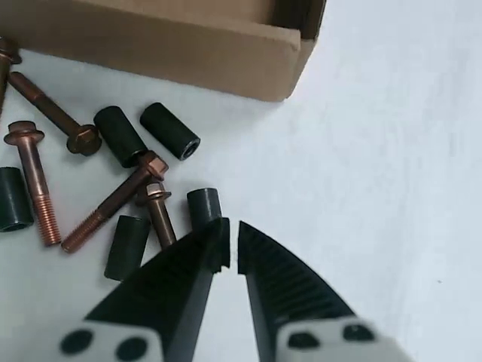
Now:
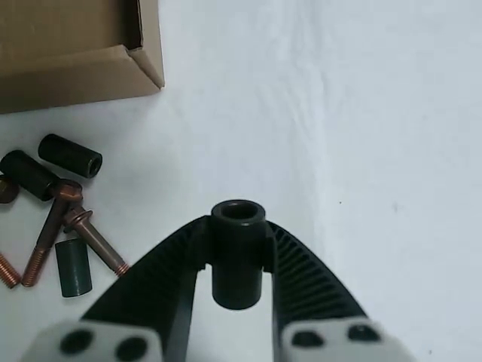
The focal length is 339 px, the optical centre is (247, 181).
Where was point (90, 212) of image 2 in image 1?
[169, 193]
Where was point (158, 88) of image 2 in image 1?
[284, 97]
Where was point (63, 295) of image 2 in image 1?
[104, 273]
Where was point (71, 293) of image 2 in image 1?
[112, 274]
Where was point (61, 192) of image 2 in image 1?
[150, 163]
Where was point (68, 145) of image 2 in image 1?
[174, 120]
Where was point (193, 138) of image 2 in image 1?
[297, 157]
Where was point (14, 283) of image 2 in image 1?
[53, 243]
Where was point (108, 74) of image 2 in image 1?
[260, 59]
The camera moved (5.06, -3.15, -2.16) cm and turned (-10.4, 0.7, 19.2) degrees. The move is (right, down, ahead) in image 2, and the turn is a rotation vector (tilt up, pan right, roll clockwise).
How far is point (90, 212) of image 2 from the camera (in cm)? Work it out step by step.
Same point in image 1: (169, 193)
Lens distortion: small
With the camera's turn undone = (169, 193) rotated by (10.4, -0.7, -19.2) degrees = (163, 158)
Parallax in x = 163 - 90 = 73 px
Pixels from centre = 163 - 247 = -84 px
Depth = (focal length · move right - pixels from centre · move ahead) / parallax = (339 · 5.06 - (-84) · (-2.16)) / 73 = (1715.34 - 181.44) / 73 = 1533.9 / 73 = 21.0 cm
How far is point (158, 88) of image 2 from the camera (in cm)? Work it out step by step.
Same point in image 1: (284, 97)
Lens distortion: small
With the camera's turn undone = (284, 97) rotated by (10.4, -0.7, -19.2) degrees = (240, 22)
Parallax in x = 240 - 158 = 82 px
Pixels from centre = 240 - 247 = -7 px
Depth = (focal length · move right - pixels from centre · move ahead) / parallax = (339 · 5.06 - (-7) · (-2.16)) / 82 = (1715.34 - 15.12) / 82 = 1700.22 / 82 = 20.7 cm
